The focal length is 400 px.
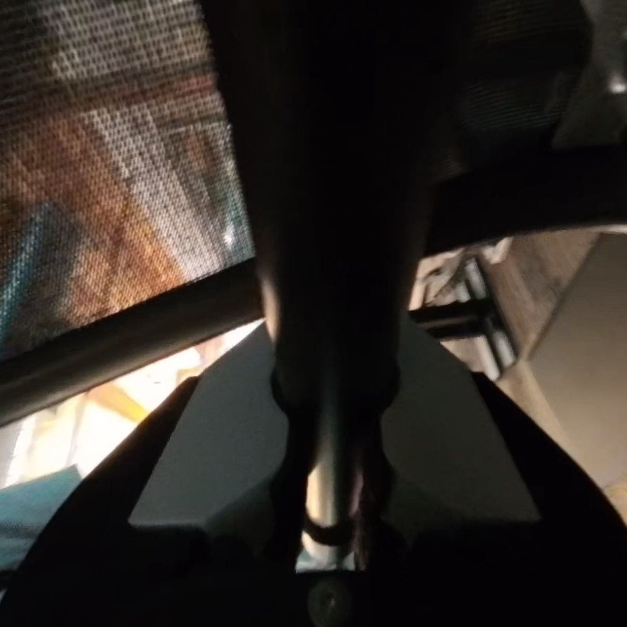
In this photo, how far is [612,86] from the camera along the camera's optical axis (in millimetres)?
67

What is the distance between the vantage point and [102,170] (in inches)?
7.52

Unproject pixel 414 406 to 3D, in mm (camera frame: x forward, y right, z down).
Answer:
(83, 22, 20)

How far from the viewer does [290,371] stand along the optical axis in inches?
2.95

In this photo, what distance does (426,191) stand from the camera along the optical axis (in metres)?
0.06

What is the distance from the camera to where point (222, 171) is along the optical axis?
0.25 metres

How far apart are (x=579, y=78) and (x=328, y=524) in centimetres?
15.1

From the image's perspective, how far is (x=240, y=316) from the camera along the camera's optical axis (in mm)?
128

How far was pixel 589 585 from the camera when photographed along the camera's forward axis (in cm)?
5.2

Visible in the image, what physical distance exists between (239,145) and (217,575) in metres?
0.06

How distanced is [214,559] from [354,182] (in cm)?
5.7

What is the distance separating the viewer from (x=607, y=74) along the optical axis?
0.07m

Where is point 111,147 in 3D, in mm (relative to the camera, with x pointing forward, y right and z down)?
(183, -87, -71)

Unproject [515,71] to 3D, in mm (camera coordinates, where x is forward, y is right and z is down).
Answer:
(99, 51, -60)

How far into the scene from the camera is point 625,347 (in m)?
0.93
